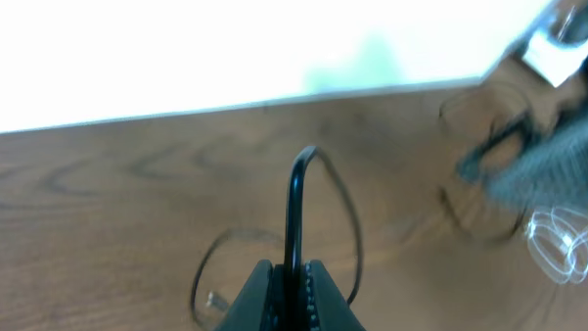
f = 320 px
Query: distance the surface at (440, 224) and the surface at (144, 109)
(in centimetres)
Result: About 55.1 centimetres.
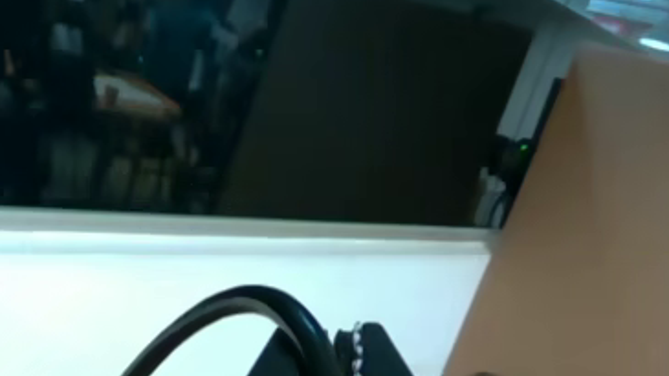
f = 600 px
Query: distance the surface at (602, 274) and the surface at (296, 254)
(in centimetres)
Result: About 51.6 centimetres.
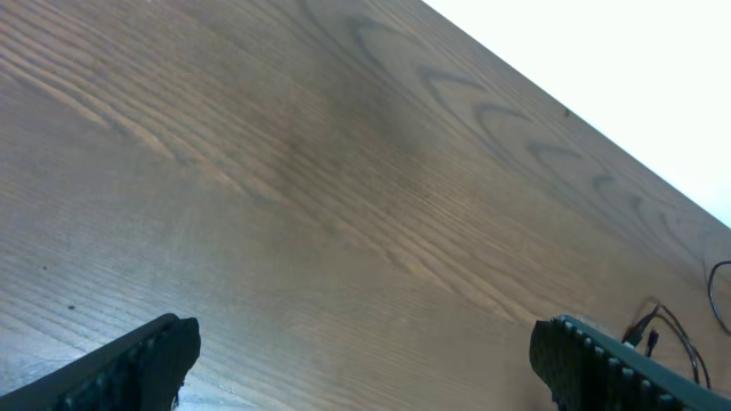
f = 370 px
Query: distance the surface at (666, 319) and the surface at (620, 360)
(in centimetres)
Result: About 70.9 centimetres.
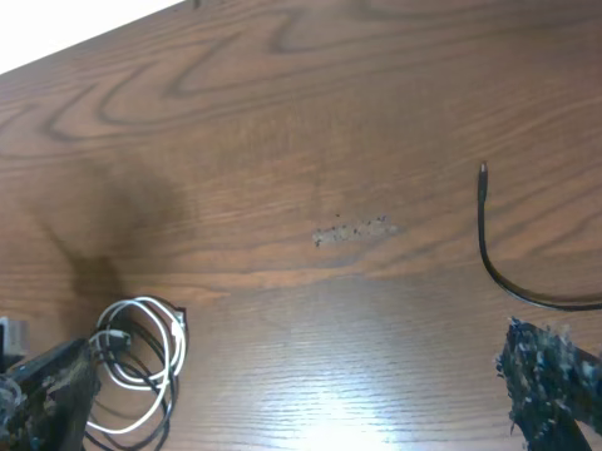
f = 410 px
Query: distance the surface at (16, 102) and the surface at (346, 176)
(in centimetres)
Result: About 48.3 centimetres.
